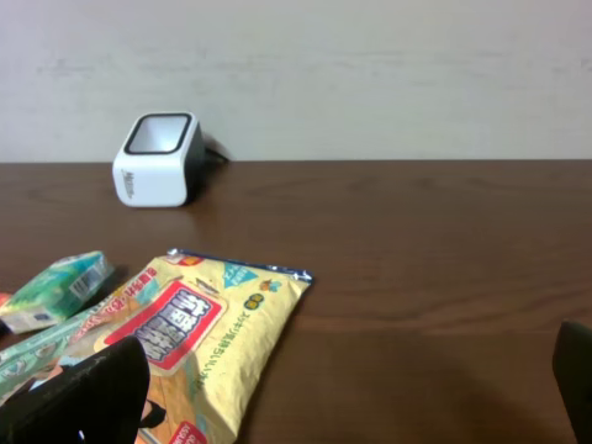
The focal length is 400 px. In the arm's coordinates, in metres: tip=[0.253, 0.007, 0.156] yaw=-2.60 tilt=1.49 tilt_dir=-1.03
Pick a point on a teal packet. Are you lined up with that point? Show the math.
Teal packet: pixel (49, 300)
Where the gripper would land, going straight down: below the image
Error right in the image ≈ -0.227 m
Error up in the image ≈ 0.168 m
Image right, in the arm's axes = (cos(yaw), sin(yaw)) = (cos(-2.60), sin(-2.60)) = (-0.857, -0.516)
Image up, in the arm's axes = (-sin(yaw), cos(yaw)) = (0.516, -0.857)
Move = error right · image right + error up · image up = -0.227 · (-0.857, -0.516) + 0.168 · (0.516, -0.857) = (0.281, -0.027) m
Goal = tip + move = (0.253, 0.007) + (0.281, -0.027) = (0.534, -0.020) m
Length of the move = √(0.281² + (-0.027)²) = 0.282 m
Lined up (within 0.02 m)? 0.282 ≥ 0.02, so no
